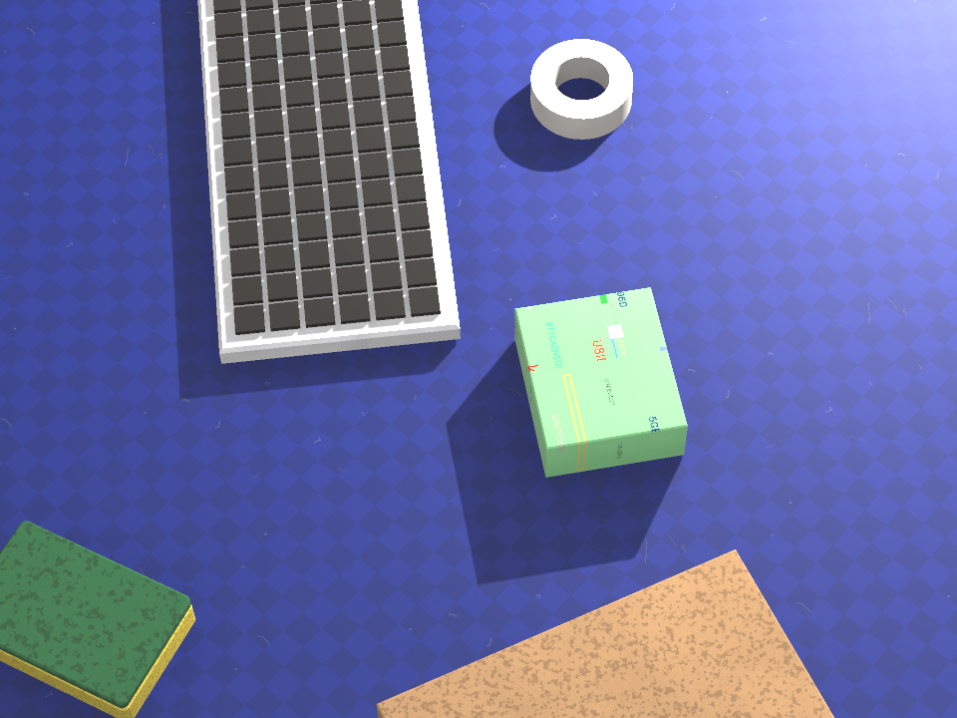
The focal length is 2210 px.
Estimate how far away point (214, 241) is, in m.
1.226
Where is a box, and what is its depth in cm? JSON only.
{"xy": [599, 382], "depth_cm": 115.3}
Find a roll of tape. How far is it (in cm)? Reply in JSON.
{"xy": [578, 112], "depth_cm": 126.3}
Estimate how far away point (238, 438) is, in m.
1.175
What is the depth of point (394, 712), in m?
1.006
